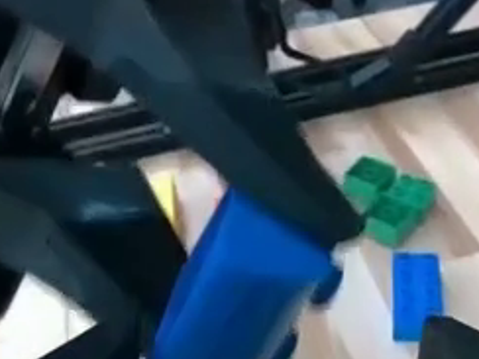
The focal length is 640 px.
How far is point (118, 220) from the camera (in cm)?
13.3
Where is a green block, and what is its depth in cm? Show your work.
Location: (395, 220)
Edges: (369, 212), (411, 233)
Size in pixels = sqrt((411 - 369)**2 + (233 - 212)**2) = 47 px
Physical size ~ 3.5 cm
Depth = focal length * physical size / size in pixels = 640 * 3.5 / 47 = 47.7 cm
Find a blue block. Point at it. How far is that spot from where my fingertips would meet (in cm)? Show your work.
Where the fingertips would meet: pixel (282, 340), depth ~ 11.0 cm
Blue block: pixel (417, 265), depth ~ 44.2 cm
Ahead = object depth - fingertip depth = 44.2 - 11.0 = 33.2 cm
Right of the fingertips ~ 12.4 cm
Down from the fingertips ~ 0.6 cm
Total distance = sqrt(ahead**2 + right**2 + down**2) = sqrt(33.2**2 + 12.4**2 + 0.6**2) = 35.4 cm
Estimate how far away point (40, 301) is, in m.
0.49
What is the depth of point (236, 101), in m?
0.11
